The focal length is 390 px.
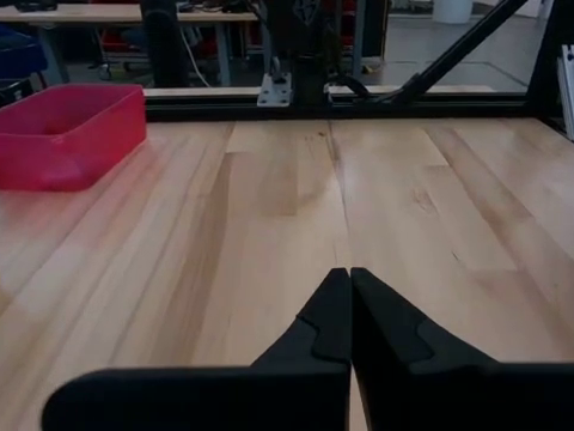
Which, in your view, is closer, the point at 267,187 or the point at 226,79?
the point at 267,187

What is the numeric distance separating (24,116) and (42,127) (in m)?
0.030

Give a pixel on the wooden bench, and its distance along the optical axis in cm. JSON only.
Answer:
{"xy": [470, 204], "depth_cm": 38.2}

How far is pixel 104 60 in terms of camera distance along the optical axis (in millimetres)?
3806

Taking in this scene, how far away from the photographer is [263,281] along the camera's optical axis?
301mm

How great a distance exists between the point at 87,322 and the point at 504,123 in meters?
0.591

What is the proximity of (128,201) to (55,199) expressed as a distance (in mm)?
79

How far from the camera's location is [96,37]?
12.362 ft

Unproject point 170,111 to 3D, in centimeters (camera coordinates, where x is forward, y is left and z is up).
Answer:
(60.3, 17.6, 15.7)

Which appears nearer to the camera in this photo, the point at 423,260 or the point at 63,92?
the point at 423,260

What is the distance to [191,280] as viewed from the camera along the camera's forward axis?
1.006ft

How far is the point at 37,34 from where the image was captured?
292.6cm

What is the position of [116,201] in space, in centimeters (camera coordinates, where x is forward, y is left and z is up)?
(41.3, 17.5, 1.4)

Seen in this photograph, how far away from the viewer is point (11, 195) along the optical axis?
0.431m

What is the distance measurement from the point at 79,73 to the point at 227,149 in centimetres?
396.6

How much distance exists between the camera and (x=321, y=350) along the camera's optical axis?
0.061 metres

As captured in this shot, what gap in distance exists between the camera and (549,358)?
0.228 m

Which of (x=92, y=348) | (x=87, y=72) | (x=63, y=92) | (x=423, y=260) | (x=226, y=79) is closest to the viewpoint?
(x=92, y=348)
